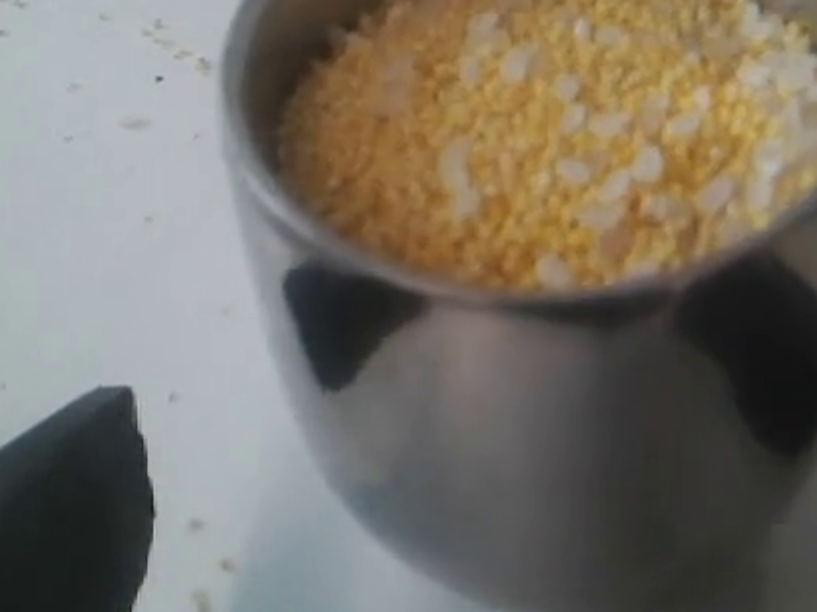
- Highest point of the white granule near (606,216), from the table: 2.7 inches
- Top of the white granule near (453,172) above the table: 2.7 inches
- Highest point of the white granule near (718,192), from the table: 2.7 inches
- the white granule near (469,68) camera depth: 4.3 inches
